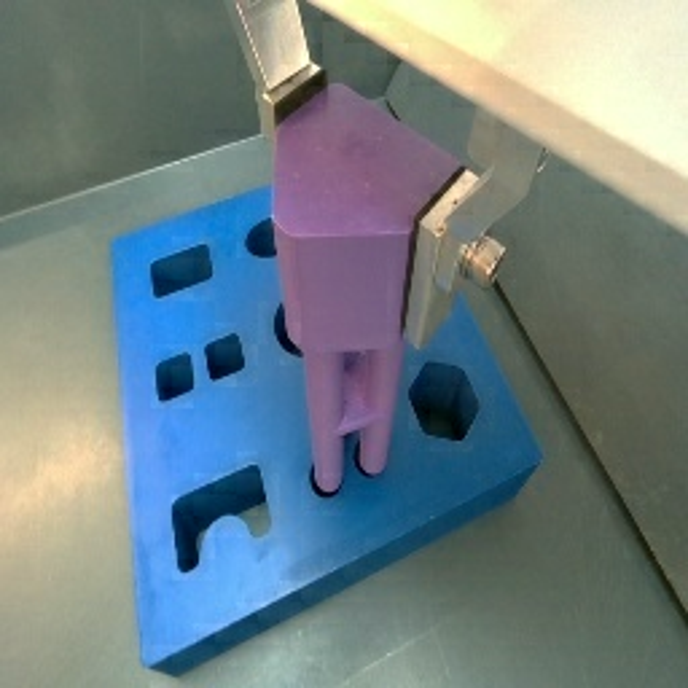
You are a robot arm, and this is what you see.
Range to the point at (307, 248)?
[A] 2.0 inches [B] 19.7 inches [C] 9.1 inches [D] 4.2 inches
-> D
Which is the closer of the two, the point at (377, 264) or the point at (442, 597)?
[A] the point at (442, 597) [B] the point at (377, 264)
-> B
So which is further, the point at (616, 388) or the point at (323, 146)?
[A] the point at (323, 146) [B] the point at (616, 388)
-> B
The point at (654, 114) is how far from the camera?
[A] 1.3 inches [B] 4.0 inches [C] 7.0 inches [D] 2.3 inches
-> D
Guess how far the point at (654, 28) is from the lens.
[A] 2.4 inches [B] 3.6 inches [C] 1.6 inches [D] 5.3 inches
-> A
